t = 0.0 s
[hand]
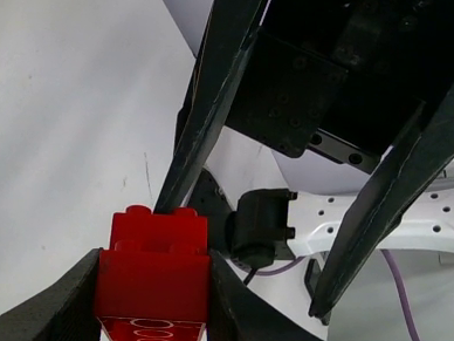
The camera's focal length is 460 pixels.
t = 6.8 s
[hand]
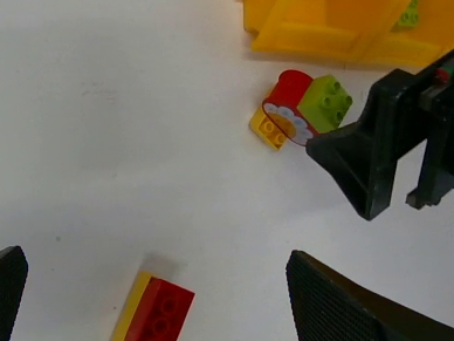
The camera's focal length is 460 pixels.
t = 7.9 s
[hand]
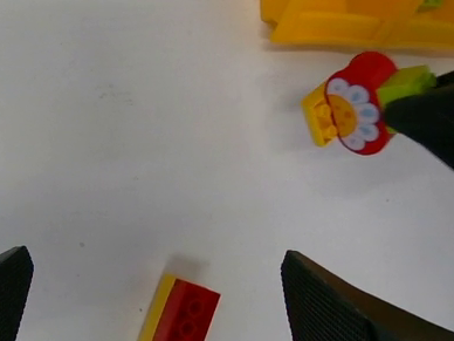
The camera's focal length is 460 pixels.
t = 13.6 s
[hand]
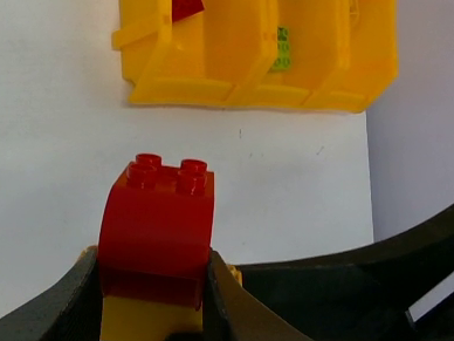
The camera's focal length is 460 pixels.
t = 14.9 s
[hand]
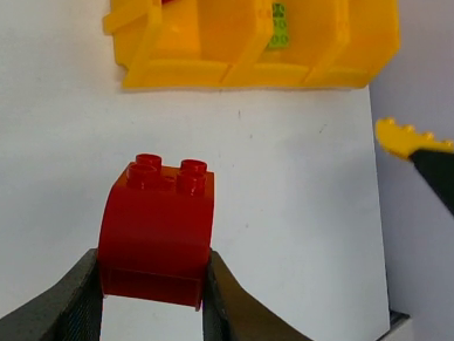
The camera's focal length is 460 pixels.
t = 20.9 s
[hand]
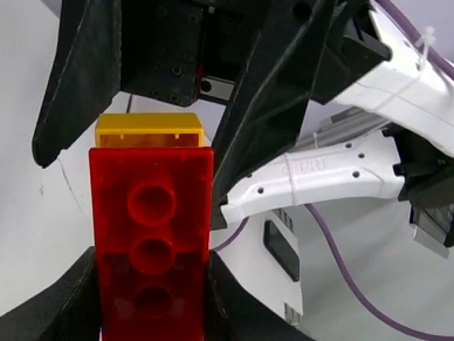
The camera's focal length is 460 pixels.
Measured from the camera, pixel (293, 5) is 16 cm away.
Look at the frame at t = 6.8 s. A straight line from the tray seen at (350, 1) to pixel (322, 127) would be 14 cm long.
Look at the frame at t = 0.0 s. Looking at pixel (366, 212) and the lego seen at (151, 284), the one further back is pixel (366, 212).
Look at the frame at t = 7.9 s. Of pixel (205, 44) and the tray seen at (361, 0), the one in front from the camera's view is pixel (205, 44).
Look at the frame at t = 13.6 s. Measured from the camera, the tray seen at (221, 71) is 46 cm away.
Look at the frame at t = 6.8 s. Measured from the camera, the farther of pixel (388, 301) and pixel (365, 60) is pixel (365, 60).
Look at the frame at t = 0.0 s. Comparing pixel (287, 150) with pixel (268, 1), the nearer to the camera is pixel (268, 1).
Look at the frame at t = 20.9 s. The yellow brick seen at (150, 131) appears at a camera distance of 12 cm.
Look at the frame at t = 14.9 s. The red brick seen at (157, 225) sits 13 cm from the camera.
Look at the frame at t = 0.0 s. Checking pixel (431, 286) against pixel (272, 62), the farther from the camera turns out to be pixel (431, 286).
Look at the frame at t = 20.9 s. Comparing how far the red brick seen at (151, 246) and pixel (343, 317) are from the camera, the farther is pixel (343, 317).
